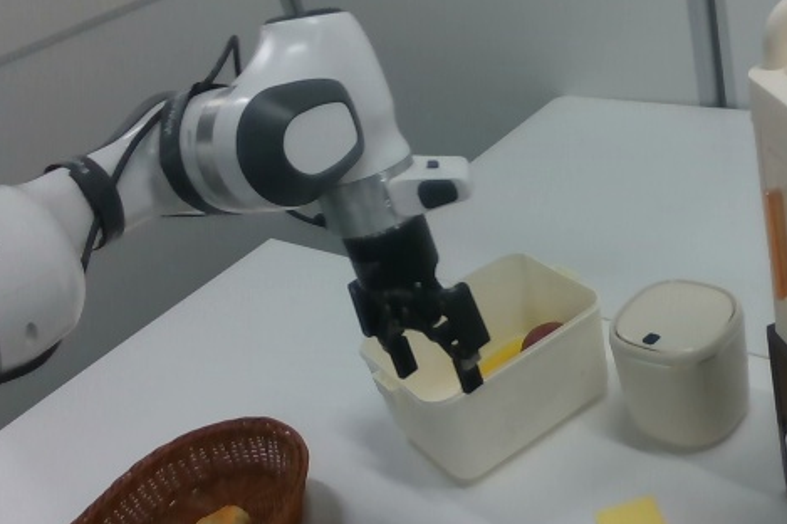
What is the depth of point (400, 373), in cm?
96.6
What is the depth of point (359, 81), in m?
0.797
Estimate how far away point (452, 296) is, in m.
0.855
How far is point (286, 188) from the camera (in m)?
0.740
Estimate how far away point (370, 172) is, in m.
0.826
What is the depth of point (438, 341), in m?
0.887
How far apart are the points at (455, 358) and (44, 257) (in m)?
0.377
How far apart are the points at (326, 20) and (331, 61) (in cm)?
3.1
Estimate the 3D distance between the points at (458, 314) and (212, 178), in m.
0.230
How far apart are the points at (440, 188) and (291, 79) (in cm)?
15.1
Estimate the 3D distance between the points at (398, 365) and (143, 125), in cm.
31.8
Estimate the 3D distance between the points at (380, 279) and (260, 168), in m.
0.170
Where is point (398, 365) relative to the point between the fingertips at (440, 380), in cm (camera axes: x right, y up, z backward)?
-4.1, 1.3, -1.8
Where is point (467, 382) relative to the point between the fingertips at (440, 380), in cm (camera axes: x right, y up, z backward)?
2.7, 0.2, 4.4
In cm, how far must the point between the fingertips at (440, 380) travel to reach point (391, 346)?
5.7
